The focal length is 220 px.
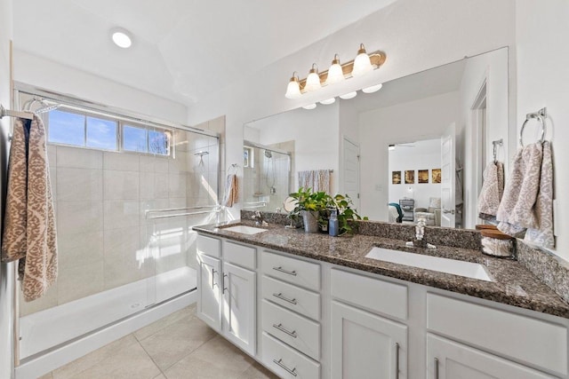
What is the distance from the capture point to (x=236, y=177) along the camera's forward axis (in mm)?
2449

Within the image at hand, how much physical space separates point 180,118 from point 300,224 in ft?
7.78

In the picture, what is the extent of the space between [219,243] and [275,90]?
4.98 ft

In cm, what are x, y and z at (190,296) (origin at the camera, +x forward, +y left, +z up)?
(232, 100, -113)

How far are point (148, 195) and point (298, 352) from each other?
2.35 meters

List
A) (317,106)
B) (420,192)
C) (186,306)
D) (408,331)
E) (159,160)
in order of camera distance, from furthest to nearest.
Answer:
(159,160) → (186,306) → (317,106) → (420,192) → (408,331)

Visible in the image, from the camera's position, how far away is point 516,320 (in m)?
0.69

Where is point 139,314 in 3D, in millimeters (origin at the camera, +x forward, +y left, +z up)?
(1916, 1276, -1101)

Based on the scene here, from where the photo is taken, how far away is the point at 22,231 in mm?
845

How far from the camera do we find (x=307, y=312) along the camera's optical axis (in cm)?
117

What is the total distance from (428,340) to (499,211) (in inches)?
24.4

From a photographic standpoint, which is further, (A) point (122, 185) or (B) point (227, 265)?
(A) point (122, 185)

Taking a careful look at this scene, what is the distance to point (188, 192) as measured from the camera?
2.85 metres

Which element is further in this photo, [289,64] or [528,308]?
[289,64]

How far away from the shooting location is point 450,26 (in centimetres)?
127

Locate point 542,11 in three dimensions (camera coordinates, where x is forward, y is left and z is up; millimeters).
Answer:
(868, -1027, 711)

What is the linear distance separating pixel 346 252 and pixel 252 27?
206cm

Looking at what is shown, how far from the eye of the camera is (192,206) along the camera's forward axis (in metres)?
2.82

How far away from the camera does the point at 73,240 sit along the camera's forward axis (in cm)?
216

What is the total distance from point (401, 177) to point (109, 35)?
9.57 ft

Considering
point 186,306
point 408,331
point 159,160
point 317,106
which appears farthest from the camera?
point 159,160

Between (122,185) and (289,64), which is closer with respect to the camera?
(289,64)

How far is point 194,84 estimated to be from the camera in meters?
2.68
